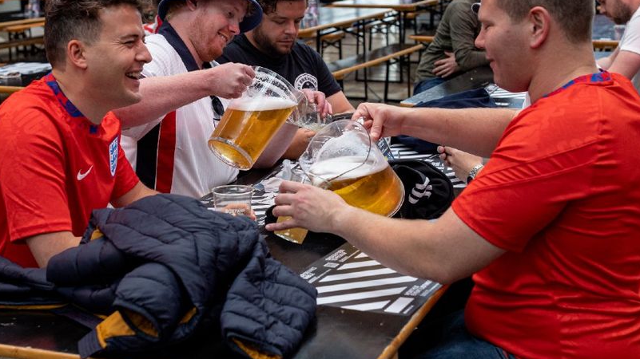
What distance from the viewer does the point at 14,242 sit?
219 centimetres

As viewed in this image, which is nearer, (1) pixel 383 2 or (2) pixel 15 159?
(2) pixel 15 159

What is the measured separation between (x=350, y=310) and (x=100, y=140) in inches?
32.0

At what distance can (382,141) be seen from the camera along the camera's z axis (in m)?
2.62

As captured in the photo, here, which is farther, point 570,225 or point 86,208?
point 86,208

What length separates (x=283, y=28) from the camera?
142 inches

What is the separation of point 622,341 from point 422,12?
31.4ft

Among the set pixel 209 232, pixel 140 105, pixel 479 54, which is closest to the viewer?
pixel 209 232

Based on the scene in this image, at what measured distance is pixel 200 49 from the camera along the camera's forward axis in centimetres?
310

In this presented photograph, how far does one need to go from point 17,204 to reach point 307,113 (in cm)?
104

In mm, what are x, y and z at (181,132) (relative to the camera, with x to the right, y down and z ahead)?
(-405, -139, 2983)

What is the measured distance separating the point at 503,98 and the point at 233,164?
208 centimetres

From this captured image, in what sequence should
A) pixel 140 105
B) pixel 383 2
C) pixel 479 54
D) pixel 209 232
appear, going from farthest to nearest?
pixel 383 2, pixel 479 54, pixel 140 105, pixel 209 232

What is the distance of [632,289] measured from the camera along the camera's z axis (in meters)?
1.96

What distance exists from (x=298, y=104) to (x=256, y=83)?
0.27 meters

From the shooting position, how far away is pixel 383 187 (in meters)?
2.28

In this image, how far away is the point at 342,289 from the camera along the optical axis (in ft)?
6.67

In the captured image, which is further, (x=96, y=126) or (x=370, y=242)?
(x=96, y=126)

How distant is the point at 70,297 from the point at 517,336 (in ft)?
2.80

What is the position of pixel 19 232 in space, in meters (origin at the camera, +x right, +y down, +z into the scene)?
(-0.61, 0.11, 2.06)

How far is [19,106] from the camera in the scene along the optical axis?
221cm

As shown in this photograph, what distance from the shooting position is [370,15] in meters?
8.97

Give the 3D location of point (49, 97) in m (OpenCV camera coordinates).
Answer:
(-0.61, -0.18, 2.28)
